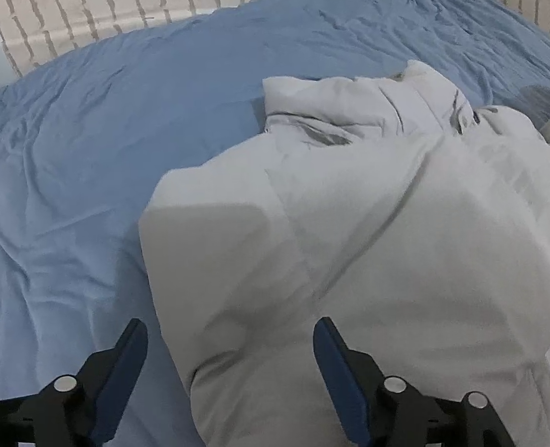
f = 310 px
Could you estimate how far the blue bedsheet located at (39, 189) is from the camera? approximately 29.7 cm
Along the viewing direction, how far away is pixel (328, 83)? approximately 25.9 cm
